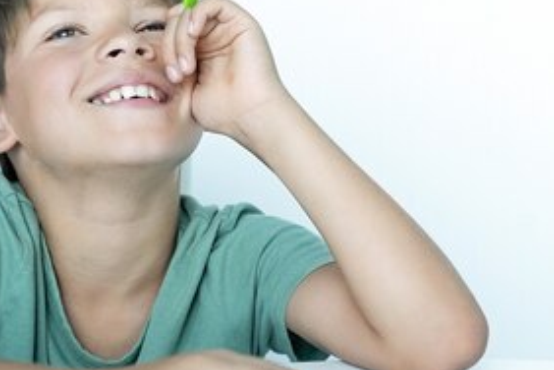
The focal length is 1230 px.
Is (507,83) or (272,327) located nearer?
(272,327)

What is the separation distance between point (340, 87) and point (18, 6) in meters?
0.55

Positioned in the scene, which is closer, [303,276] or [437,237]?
[303,276]

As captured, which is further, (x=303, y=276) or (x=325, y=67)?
(x=325, y=67)

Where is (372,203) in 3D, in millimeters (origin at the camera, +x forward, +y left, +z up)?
(1046, -81, -16)

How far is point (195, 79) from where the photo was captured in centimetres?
115

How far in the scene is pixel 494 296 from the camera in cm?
168

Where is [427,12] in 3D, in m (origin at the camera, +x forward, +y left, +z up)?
(1.67, -0.20, 0.23)

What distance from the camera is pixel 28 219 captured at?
47.0 inches

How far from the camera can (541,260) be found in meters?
1.66

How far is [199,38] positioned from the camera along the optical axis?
1.15 m

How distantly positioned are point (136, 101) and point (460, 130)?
0.67 meters

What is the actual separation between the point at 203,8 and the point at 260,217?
0.87 ft

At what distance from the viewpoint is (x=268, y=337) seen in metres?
1.20

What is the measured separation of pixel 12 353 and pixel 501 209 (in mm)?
775

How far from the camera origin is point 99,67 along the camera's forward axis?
3.76ft

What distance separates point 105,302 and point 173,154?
0.67 feet

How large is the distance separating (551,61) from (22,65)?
0.74 meters

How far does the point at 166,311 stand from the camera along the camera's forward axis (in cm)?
118

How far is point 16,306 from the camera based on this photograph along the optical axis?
3.72 ft

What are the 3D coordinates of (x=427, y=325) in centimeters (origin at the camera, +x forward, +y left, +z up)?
(93, -11, -11)
